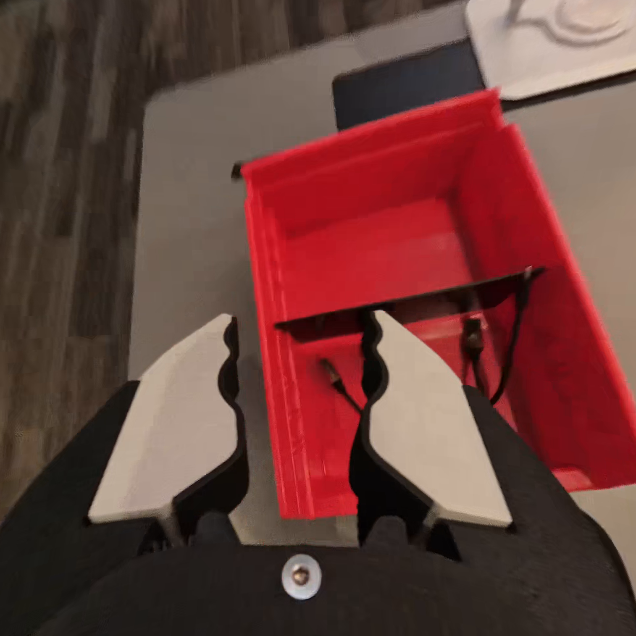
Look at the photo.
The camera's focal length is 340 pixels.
Estimate the distance from the camera to the spot at <229, 76>. Give it in cm. Format: JSON
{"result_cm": 49.1}
i need the depth for the spot at <496, 635>
Give it in cm. Format: JSON
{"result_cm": 4.2}
what depth is the spot at <224, 499> at
Give it in cm. Format: JSON
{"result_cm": 6.8}
Which is at a greater distance from the camera, the spot at <517, 205> or the spot at <96, 29>? Format: JSON
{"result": "spot at <96, 29>"}
